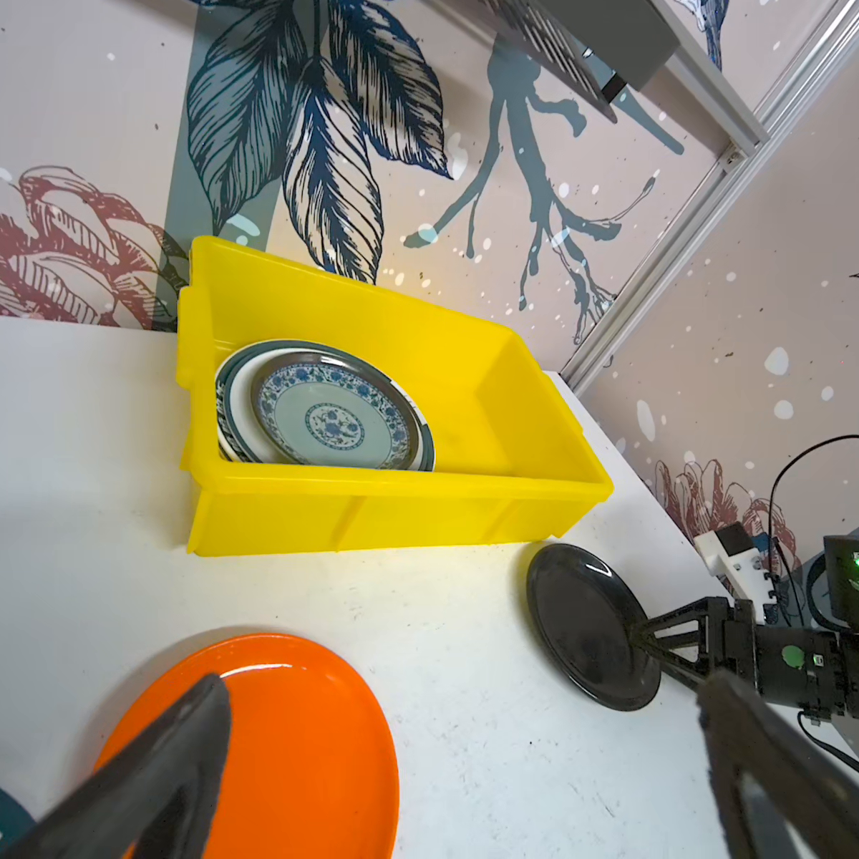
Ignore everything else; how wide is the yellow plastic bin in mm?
247 millimeters
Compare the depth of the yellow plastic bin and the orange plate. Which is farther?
the yellow plastic bin
